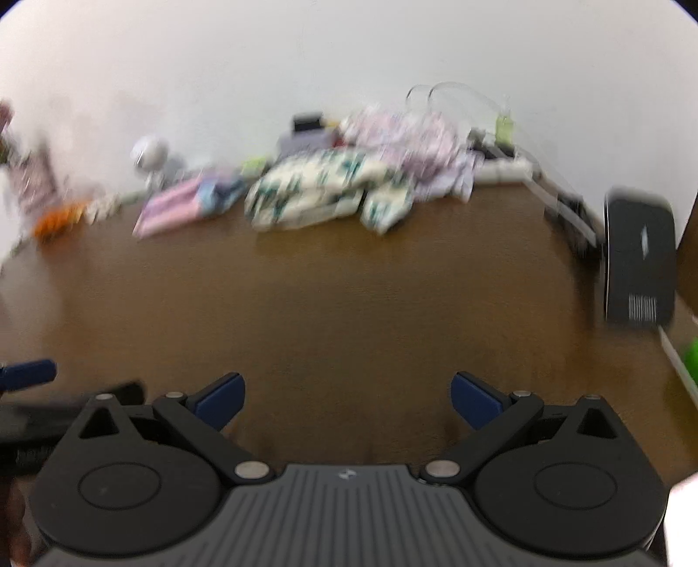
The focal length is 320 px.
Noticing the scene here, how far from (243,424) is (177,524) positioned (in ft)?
0.445

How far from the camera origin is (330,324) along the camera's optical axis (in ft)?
0.739

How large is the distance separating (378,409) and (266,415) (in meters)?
0.063

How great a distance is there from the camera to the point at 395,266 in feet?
0.901

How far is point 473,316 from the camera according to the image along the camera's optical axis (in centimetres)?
21.7

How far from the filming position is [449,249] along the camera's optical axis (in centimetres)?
28.9

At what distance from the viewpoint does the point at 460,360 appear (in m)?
0.187

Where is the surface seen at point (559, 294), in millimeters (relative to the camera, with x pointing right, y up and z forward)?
(169, 4, 225)

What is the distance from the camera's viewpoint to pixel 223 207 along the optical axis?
427 mm

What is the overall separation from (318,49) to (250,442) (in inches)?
25.00

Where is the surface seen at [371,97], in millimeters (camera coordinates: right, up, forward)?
(41, 384, 535)

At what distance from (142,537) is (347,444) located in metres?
0.128

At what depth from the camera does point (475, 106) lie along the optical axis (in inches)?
20.52

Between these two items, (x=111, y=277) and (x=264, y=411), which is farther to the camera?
(x=111, y=277)

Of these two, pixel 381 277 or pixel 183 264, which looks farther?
pixel 183 264

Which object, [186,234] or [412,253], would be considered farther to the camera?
[186,234]

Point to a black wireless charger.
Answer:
(639,262)

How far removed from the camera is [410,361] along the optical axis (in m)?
0.192
